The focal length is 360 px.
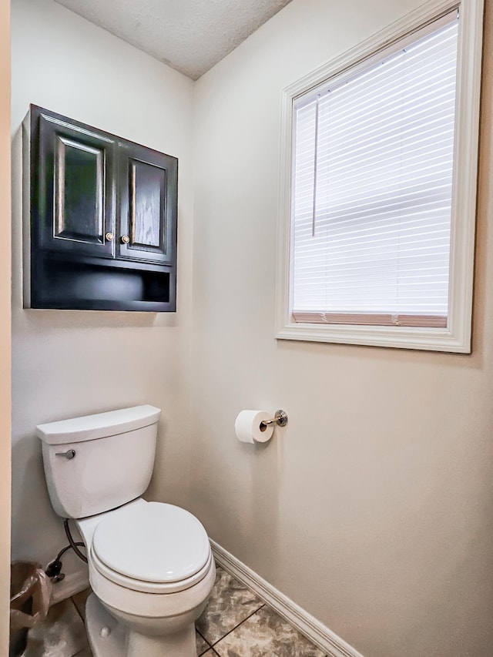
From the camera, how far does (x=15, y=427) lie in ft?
4.81

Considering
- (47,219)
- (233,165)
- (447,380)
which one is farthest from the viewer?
(233,165)

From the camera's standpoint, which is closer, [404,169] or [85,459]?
[404,169]

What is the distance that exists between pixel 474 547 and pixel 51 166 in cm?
189

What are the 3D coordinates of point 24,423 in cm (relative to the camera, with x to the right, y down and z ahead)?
(-92, 39, 148)

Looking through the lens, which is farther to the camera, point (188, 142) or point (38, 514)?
point (188, 142)

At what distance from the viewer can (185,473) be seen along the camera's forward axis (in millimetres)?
2057

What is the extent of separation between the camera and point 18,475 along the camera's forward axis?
1.48 m

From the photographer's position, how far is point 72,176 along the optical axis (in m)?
1.42

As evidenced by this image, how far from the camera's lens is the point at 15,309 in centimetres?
146

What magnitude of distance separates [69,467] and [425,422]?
4.38 feet

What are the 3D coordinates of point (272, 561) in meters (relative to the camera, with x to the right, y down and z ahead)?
(0.12, 1.04, 1.60)

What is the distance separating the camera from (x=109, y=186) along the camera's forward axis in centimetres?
152

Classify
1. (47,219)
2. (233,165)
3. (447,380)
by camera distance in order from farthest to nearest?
(233,165) → (47,219) → (447,380)

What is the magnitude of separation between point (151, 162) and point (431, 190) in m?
1.18

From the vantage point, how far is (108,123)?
1693 millimetres

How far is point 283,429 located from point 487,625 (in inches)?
33.1

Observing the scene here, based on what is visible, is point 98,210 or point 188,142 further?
point 188,142

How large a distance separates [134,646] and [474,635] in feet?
3.44

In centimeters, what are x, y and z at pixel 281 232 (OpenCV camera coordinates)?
(15, -41, 153)

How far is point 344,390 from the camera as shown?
133 cm

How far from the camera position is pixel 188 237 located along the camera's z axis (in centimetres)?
202

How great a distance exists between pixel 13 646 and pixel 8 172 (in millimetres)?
1578
